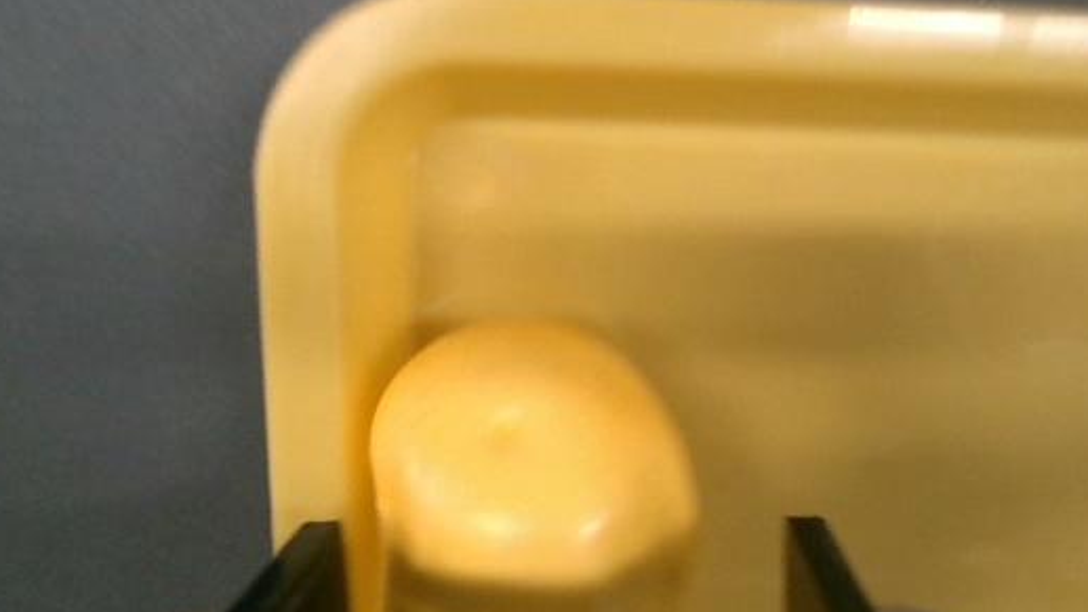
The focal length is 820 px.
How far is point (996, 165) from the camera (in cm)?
19.2
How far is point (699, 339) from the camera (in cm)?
18.9
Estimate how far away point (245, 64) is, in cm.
17.0
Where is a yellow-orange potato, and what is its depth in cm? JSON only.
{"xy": [531, 472], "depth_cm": 14.5}
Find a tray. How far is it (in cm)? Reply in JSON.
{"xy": [781, 30], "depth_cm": 16.0}
